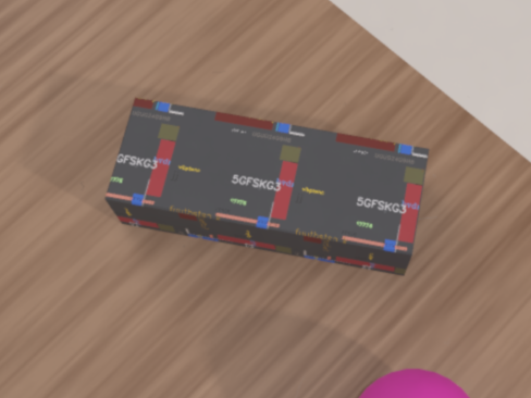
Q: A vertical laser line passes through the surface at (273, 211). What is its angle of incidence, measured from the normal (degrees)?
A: 0 deg
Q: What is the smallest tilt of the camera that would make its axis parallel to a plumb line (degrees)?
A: 22 deg
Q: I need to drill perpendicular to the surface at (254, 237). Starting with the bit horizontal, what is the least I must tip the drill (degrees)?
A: 0 deg
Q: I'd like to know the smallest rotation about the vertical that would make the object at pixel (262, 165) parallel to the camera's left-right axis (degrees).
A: 12 deg
